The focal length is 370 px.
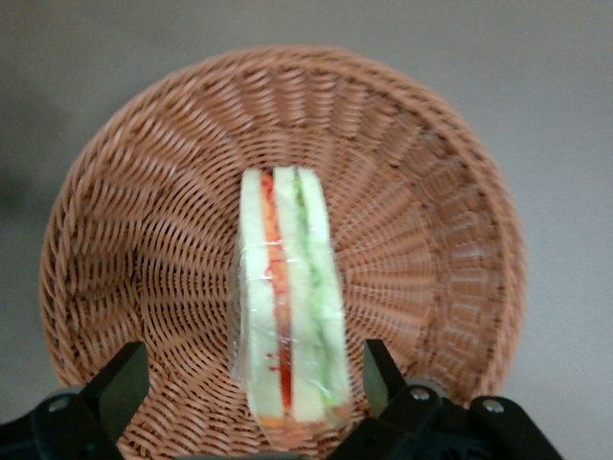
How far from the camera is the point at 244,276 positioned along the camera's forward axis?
0.19 metres

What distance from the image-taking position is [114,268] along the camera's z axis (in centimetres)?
24.2

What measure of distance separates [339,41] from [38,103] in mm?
217

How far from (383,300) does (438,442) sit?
0.18 meters

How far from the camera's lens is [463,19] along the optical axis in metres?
0.28

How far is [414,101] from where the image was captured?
0.21 m

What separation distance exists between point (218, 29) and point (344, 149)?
127 millimetres

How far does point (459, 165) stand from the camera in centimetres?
22.7

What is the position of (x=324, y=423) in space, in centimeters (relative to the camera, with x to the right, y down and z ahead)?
(0.7, 8.8, 17.3)

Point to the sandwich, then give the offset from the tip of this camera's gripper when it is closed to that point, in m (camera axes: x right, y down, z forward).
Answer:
(286, 306), offset (0.001, -0.018, 0.017)

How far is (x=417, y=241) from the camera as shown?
267mm

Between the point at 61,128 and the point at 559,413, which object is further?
the point at 559,413

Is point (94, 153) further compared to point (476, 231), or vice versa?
point (476, 231)

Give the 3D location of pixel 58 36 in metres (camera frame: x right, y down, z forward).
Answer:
(-0.173, -0.137, 0.256)

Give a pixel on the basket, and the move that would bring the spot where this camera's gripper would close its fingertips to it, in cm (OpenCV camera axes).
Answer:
(144, 192), offset (-9.5, -8.0, 7.7)

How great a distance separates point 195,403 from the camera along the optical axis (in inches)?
10.36

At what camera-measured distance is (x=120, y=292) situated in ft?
0.81

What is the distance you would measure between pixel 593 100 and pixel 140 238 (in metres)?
0.36

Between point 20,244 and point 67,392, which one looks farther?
point 20,244
